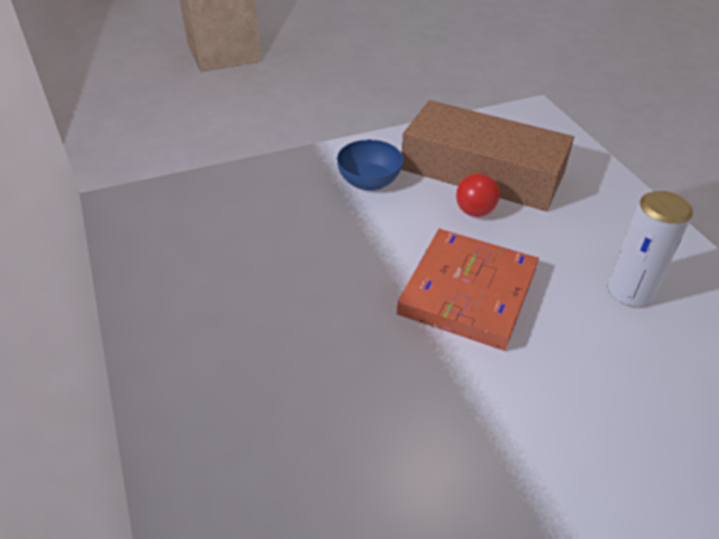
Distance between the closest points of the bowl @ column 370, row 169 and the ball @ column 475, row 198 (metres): 0.08 m
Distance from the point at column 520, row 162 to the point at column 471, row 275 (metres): 0.19 m
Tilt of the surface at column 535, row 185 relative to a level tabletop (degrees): 90°
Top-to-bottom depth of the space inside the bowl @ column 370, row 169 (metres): 0.03 m
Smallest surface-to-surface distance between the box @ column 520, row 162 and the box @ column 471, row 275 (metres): 0.12 m
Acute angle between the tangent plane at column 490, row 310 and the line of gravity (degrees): 90°
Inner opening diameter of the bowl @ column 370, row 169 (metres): 0.09 m
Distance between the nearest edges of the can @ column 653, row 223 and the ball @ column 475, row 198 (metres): 0.17 m
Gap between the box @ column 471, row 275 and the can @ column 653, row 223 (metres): 0.08 m
